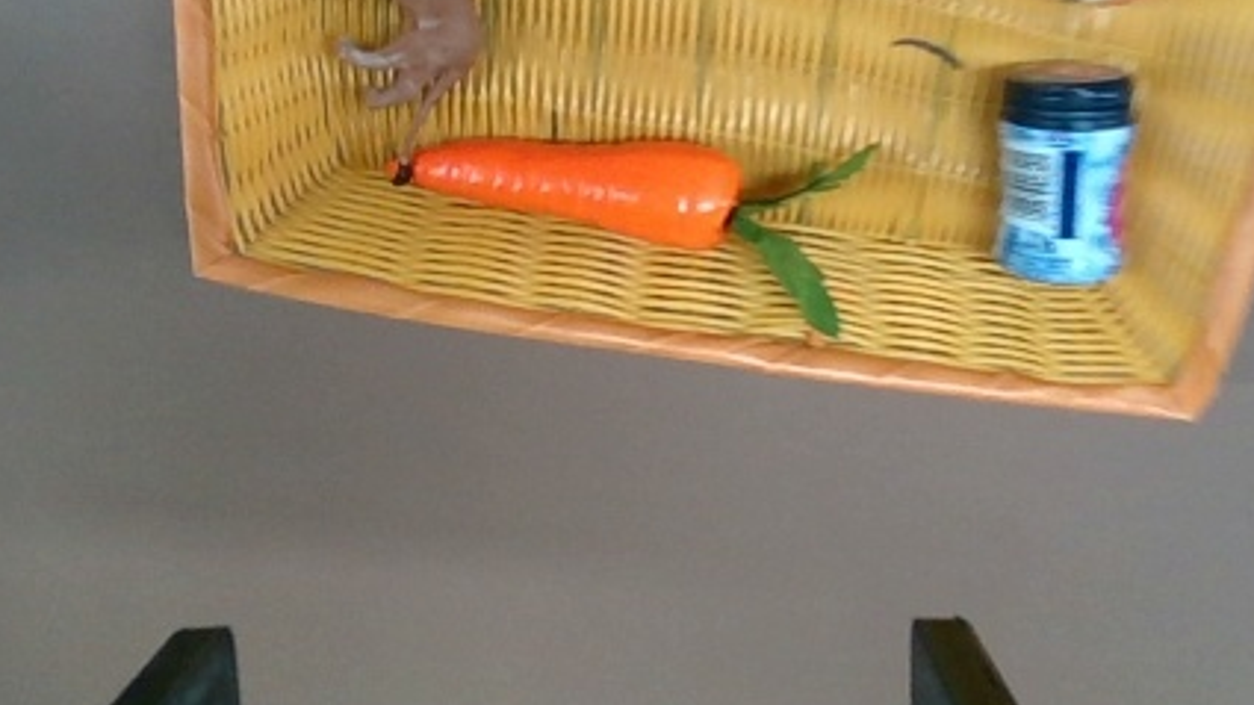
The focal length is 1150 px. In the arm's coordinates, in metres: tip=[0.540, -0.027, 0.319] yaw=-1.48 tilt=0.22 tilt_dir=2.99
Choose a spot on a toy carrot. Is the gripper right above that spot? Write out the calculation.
Toy carrot: pixel (659, 190)
Where the gripper would land: (662, 113)
Gap right in the image ≈ 0.000 m
Gap up in the image ≈ -0.022 m
Image right, in the arm's axes = (cos(yaw), sin(yaw)) = (cos(-1.48), sin(-1.48)) = (0.091, -0.996)
Image up, in the arm's axes = (-sin(yaw), cos(yaw)) = (0.996, 0.091)
Move = gap right × image right + gap up × image up = 0.000 × (0.091, -0.996) + (-0.022) × (0.996, 0.091) = (-0.022, -0.002) m
Target = tip + move = (0.540, -0.027) + (-0.022, -0.002) = (0.518, -0.029) m
Length of the move = √((-0.022)² + (-0.002)²) = 0.022 m
Lined up (within 0.02 m)? 0.022 ≥ 0.02, so no
